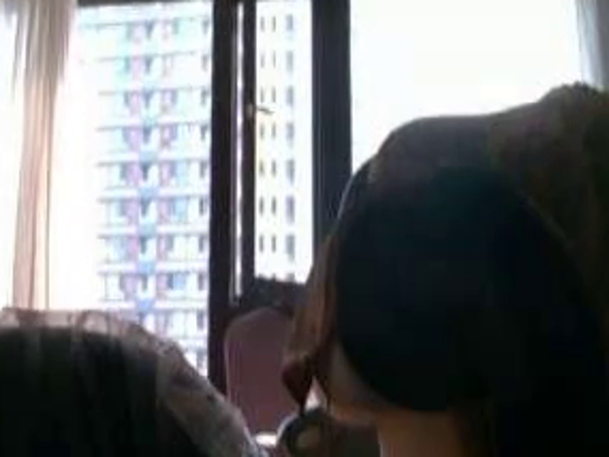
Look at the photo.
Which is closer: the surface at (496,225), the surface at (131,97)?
surface at (496,225)
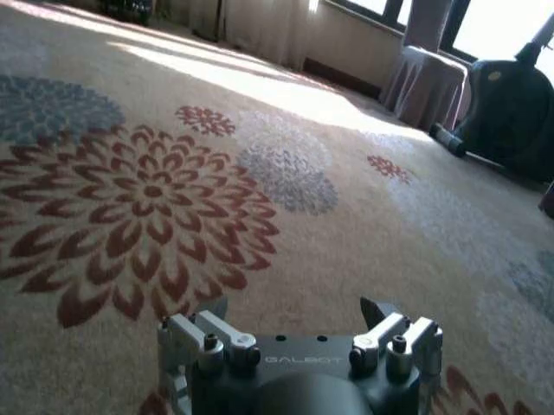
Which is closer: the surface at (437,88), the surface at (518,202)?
surface at (518,202)
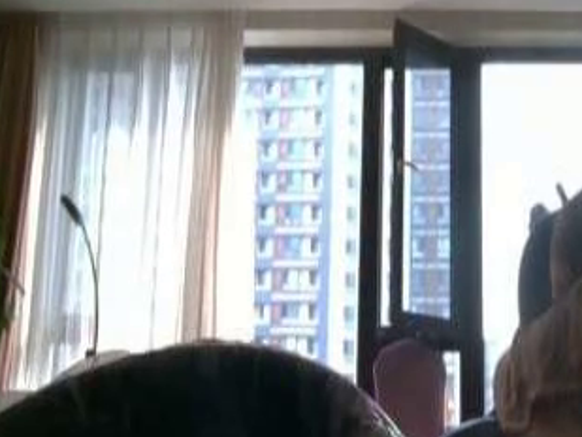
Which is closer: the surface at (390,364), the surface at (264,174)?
surface at (390,364)
